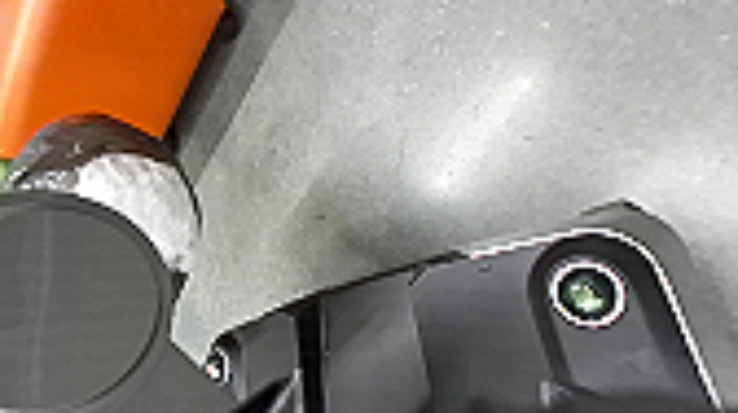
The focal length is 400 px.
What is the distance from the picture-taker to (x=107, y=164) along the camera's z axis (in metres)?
0.427

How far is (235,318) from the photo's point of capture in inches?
41.89

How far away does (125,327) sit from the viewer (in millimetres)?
275

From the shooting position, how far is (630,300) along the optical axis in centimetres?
30.5

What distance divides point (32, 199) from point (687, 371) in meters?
0.466

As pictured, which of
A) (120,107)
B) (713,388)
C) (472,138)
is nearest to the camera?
(713,388)

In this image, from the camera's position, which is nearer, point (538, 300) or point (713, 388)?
point (713, 388)

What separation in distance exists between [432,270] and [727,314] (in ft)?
1.230

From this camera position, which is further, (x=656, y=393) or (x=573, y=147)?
(x=573, y=147)

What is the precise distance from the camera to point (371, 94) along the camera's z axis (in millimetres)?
820

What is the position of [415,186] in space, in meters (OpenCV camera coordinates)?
(0.089, -0.037, 0.751)

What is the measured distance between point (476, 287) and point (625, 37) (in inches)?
17.52

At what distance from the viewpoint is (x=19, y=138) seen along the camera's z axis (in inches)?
36.36

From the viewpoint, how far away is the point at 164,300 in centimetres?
29.8

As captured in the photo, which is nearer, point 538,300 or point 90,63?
point 538,300

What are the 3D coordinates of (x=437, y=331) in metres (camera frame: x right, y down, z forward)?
(0.072, 0.130, 0.410)

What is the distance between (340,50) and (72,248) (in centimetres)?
72.5

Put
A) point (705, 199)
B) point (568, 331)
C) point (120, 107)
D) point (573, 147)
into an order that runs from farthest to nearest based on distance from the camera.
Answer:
point (120, 107), point (573, 147), point (705, 199), point (568, 331)

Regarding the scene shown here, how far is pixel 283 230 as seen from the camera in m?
0.963

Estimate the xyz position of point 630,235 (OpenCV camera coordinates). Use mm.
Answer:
(213, 23, 321)

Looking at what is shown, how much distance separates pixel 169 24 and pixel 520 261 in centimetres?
98.9

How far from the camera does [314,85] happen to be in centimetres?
91.9

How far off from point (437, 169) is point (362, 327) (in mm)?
331
